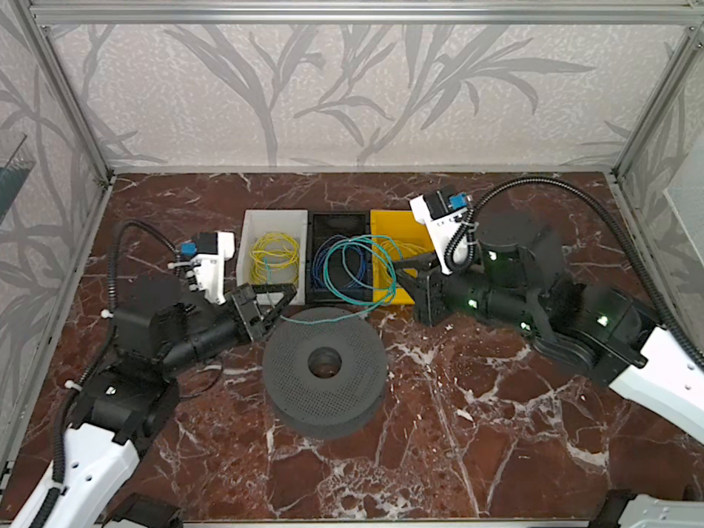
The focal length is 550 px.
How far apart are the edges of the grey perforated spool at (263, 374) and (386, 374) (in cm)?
19.5
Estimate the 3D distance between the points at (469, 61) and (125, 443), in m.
0.895
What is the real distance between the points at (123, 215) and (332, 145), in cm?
47.7
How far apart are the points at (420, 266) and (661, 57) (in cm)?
78.7
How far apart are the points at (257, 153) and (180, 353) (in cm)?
71.9
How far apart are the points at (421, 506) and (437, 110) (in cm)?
75.8
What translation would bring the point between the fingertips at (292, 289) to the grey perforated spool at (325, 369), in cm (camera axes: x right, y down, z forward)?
3.7, 16.5, 21.2
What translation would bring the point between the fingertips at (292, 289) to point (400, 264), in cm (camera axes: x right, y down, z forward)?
13.5, -3.7, -5.2
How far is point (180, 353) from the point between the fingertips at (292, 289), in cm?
17.2
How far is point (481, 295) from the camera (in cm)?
56.9
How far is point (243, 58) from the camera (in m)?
1.062
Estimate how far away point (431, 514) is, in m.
0.793
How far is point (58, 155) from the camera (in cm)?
110.3
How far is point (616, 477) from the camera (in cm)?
82.7
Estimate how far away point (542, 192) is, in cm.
120.4
